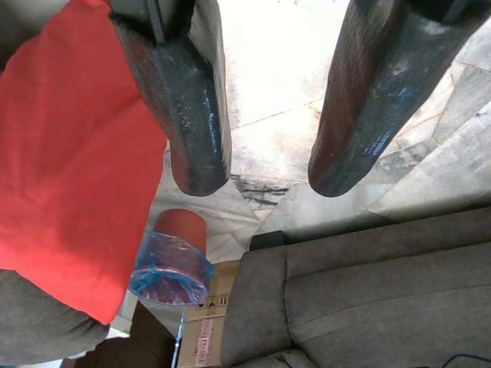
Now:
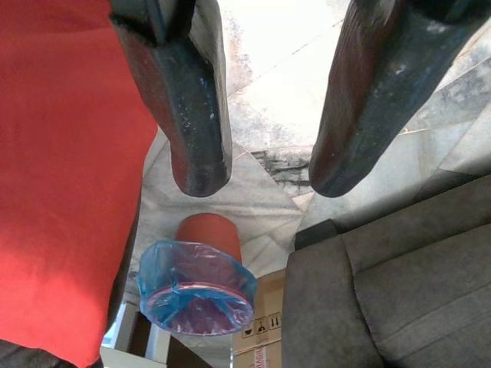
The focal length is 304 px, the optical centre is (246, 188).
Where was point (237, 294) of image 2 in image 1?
[198, 280]
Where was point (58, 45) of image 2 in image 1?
[114, 124]
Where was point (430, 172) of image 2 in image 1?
[360, 212]
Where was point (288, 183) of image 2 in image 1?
[252, 200]
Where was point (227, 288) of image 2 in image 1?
[191, 275]
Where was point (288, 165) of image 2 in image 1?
[255, 188]
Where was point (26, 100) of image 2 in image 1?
[96, 169]
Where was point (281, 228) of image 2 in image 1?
[241, 230]
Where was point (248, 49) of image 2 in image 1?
[239, 106]
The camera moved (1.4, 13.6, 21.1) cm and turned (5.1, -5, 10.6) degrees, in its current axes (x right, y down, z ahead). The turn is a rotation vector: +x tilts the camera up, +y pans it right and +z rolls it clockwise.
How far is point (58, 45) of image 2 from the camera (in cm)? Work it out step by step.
Same point in image 1: (114, 124)
Lens distortion: small
With the camera's turn undone = (114, 124) rotated by (-5.1, 5, -10.6) degrees = (139, 175)
Shift in y = 175 - 45 = 130 px
Pixels from centre = 175 - 188 = -13 px
Depth = (focal length × move down - pixels from centre × move ahead) / shift = (304 × 13.6 - (-13) × 21.1) / 130 = (4134.4 - (-274.3)) / 130 = 4408.7 / 130 = 33.9 cm
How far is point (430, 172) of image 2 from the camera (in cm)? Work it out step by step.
Same point in image 1: (360, 212)
Lens distortion: small
With the camera's turn undone = (360, 212) rotated by (-5.1, 5, -10.6) degrees = (398, 216)
Shift in y = 216 - 172 = 44 px
Pixels from centre = 216 - 188 = 28 px
Depth = (focal length × move down - pixels from centre × move ahead) / shift = (304 × 13.6 - 28 × 21.1) / 44 = (4134.4 - 590.8) / 44 = 3543.6 / 44 = 80.5 cm
